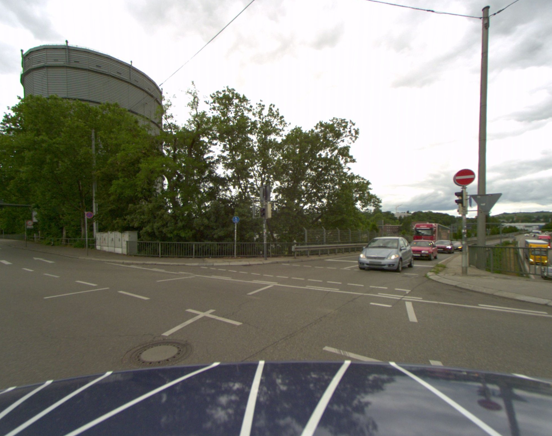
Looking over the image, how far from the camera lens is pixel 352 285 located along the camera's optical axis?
28.2ft

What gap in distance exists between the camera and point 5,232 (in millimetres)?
64035

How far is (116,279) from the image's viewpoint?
30.3 feet

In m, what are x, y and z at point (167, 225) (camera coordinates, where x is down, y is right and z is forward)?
(0.47, -7.09, 16.05)

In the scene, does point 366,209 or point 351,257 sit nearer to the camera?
point 351,257

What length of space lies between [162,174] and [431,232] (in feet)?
120

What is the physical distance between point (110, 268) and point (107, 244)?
8.58 meters

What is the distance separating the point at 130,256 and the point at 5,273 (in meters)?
6.12

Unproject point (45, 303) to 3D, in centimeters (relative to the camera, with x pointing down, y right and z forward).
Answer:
(212, -573, 586)

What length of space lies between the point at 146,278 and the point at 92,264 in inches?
262

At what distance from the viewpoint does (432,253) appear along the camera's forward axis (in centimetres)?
1785

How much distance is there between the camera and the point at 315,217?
27.1 m

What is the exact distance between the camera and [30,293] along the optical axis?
6.96 m

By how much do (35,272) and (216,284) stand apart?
9.26 metres

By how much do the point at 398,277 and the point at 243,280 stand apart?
6351mm

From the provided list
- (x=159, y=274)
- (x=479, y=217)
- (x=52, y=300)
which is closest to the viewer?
(x=52, y=300)

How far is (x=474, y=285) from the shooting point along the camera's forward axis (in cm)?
820

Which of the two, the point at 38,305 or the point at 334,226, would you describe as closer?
the point at 38,305

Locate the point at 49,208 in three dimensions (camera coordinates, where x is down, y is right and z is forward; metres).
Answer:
(-1.11, -25.21, 26.97)

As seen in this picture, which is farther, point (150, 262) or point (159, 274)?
point (150, 262)

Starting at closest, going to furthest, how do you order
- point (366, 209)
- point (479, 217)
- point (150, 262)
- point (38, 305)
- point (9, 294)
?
point (38, 305) → point (9, 294) → point (479, 217) → point (150, 262) → point (366, 209)

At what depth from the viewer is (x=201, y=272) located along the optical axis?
1153 cm

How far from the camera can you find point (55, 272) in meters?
10.9
